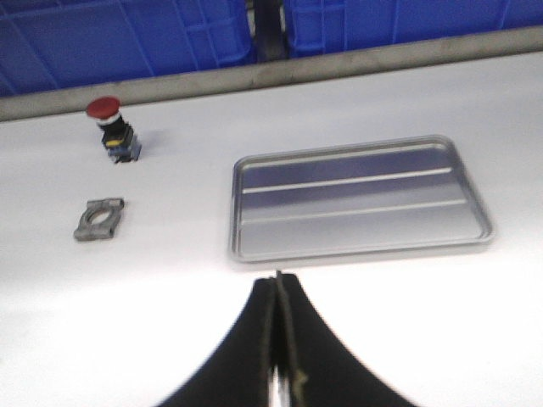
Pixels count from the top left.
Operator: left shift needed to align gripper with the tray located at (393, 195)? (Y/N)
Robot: N
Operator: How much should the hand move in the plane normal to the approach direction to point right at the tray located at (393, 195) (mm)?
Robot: right 118 mm / down 76 mm
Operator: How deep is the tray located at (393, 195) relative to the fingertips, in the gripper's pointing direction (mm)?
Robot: 290 mm
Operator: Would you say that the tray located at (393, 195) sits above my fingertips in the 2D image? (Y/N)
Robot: Y
